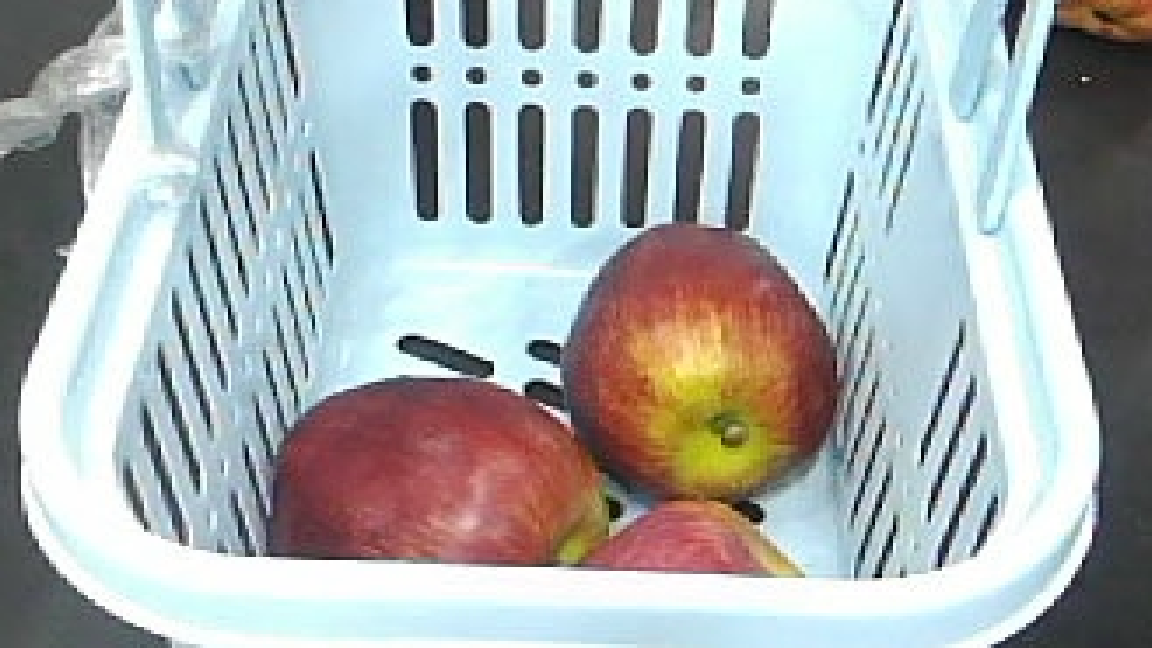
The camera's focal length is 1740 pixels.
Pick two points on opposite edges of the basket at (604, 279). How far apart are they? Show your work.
Real size: about 19.6 cm
Edges: (65, 276), (1063, 283)
Size in the image = sqrt((1063 - 65)^2 + (283 - 276)^2) = 998 px
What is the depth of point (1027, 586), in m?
0.303
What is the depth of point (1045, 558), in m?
0.302
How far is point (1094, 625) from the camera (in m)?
0.477
